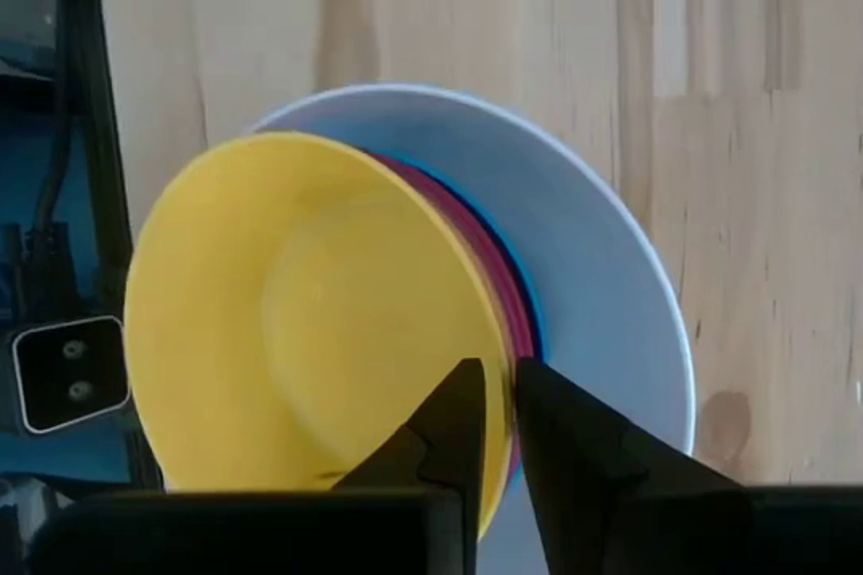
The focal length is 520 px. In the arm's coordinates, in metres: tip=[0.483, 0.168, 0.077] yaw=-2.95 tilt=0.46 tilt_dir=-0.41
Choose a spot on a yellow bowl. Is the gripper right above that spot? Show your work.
Yellow bowl: at (304, 321)
Spot straight below the gripper: (570, 319)
Offset right in the image ≈ -0.070 m
Offset up in the image ≈ 0.003 m
Image right, in the arm's axes = (cos(yaw), sin(yaw)) = (cos(-2.95), sin(-2.95)) = (-0.982, -0.190)
Image up, in the arm's axes = (-sin(yaw), cos(yaw)) = (0.190, -0.982)
Move = offset right · image right + offset up · image up = -0.070 · (-0.982, -0.190) + 0.003 · (0.190, -0.982) = (0.069, 0.010) m
New position = tip + move = (0.483, 0.168) + (0.069, 0.010) = (0.552, 0.178) m
Distance to move = √(0.069² + 0.010²) = 0.070 m
Lined up (within 0.02 m)? 0.070 ≥ 0.02, so no
